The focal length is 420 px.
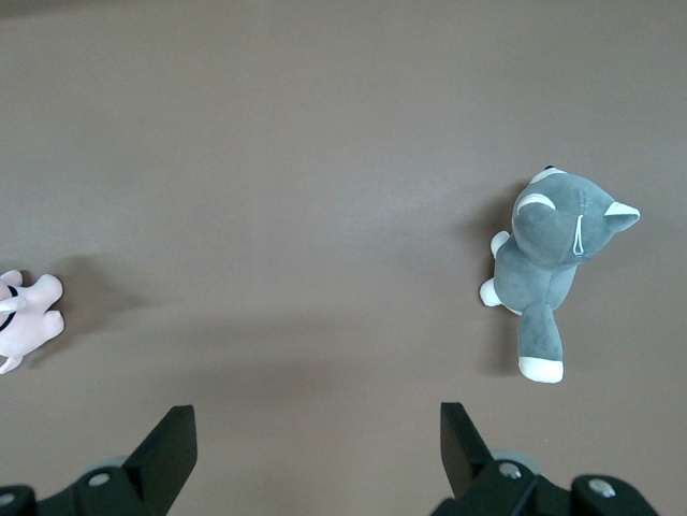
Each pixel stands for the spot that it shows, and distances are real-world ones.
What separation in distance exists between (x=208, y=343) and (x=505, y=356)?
451 mm

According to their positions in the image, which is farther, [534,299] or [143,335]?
[143,335]

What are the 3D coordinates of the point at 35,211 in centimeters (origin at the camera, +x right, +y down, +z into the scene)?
(-47.1, -7.4, 62.5)

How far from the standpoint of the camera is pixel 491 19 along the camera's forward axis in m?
0.62

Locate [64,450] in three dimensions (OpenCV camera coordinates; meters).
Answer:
(-0.434, 0.295, 0.634)

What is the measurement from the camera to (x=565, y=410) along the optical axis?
0.63m

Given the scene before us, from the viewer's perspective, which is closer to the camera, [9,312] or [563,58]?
[9,312]

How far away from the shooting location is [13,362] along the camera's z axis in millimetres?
596

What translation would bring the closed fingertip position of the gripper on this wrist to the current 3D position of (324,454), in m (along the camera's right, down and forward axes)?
(-0.022, 0.238, 0.470)

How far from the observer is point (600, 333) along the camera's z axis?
628mm

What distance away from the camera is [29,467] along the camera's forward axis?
63.5 centimetres

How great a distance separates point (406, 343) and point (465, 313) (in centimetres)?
10.0

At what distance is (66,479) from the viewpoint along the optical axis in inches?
25.01

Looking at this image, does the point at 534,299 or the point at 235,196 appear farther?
the point at 235,196

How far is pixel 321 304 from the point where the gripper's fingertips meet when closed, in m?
0.47

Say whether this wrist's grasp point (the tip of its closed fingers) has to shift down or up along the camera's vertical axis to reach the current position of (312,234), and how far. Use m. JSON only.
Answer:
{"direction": "up", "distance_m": 0.097}

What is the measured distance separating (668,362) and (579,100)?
0.42 m

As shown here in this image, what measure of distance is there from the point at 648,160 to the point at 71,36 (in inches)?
35.05

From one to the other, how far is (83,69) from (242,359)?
0.50 meters

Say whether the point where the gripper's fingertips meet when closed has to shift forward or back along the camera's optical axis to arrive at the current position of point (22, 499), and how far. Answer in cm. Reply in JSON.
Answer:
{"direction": "back", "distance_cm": 6.8}

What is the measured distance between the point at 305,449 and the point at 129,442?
10.69 inches

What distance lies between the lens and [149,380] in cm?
63.1

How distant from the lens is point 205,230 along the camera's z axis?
2.051ft

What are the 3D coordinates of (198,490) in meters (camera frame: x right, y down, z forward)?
(-0.228, 0.356, 0.635)

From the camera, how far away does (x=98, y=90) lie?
0.62m
